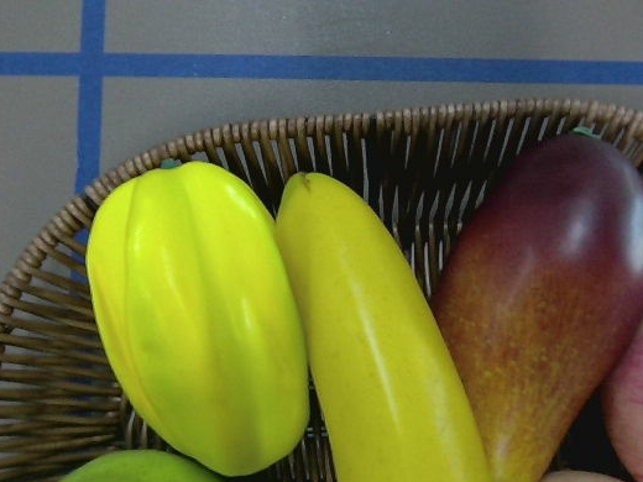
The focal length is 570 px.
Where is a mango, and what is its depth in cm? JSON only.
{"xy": [552, 323], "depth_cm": 17.2}
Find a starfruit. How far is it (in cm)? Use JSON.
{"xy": [200, 309], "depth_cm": 15.9}
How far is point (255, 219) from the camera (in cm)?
17.0
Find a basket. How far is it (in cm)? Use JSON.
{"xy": [21, 370], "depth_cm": 20.2}
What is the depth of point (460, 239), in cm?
20.1
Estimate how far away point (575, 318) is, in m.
0.171
